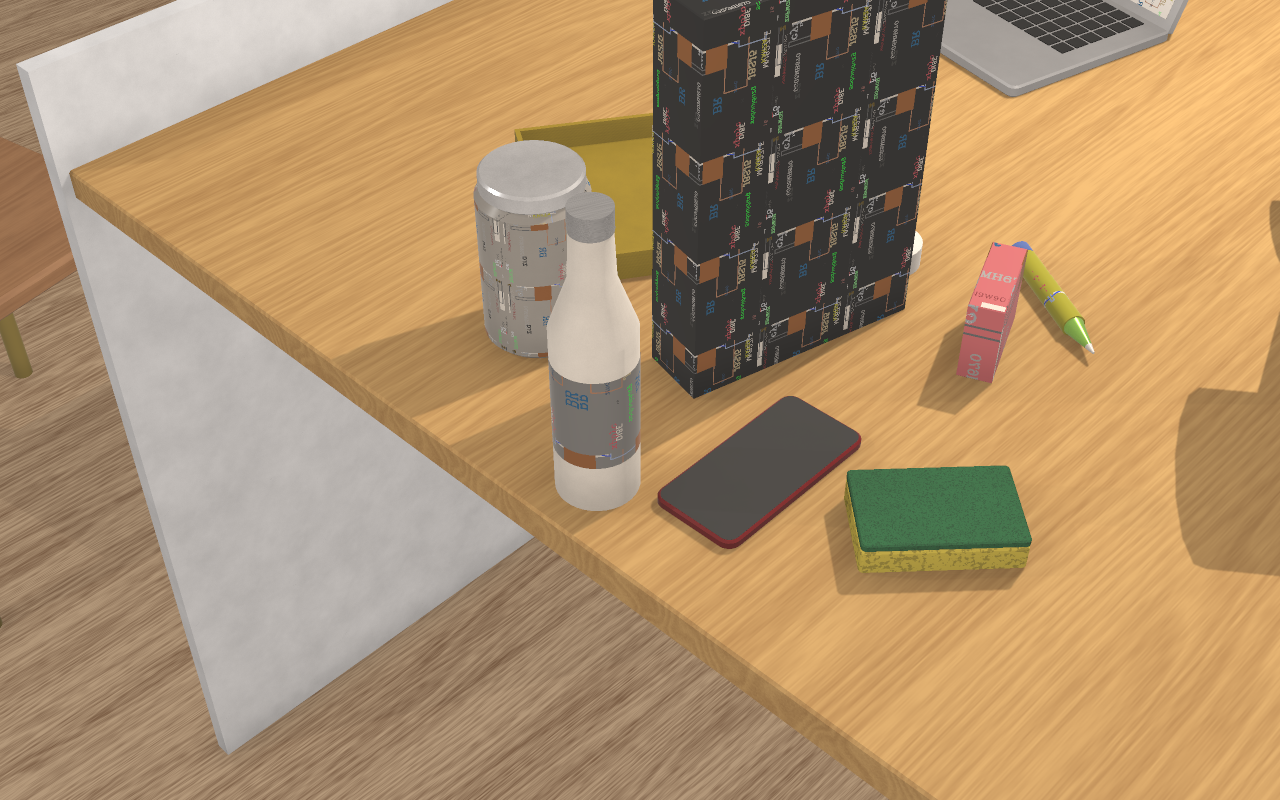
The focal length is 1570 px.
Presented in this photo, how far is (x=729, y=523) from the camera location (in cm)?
105.3

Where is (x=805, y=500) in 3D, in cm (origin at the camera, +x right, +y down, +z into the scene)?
(11.4, 6.9, 108.1)

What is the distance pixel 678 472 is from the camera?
1102 millimetres

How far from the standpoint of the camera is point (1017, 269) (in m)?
1.167

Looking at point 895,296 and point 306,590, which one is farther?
point 306,590

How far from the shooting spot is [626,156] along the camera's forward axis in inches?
55.24

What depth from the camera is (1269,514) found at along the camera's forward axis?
1069mm

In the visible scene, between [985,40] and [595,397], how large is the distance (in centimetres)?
74.2

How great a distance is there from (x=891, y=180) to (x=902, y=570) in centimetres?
29.4

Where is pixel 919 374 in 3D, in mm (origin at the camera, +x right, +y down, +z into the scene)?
(211, -19, 1181)

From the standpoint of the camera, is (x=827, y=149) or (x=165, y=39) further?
(x=165, y=39)

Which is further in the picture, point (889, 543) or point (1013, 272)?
point (1013, 272)

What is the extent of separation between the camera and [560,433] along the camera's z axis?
3.413 ft

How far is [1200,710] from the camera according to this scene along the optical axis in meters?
0.946

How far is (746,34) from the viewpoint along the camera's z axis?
0.981 m

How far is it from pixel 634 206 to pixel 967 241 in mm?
283

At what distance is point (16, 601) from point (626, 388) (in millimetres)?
1440
